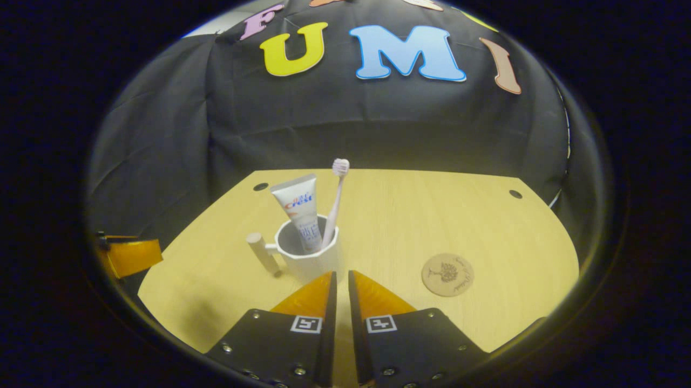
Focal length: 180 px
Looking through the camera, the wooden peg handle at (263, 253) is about 18.5 centimeters away.
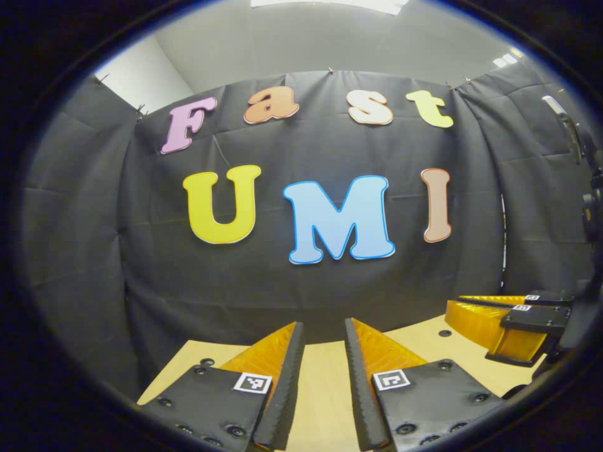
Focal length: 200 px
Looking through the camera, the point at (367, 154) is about 70.9 centimeters away.
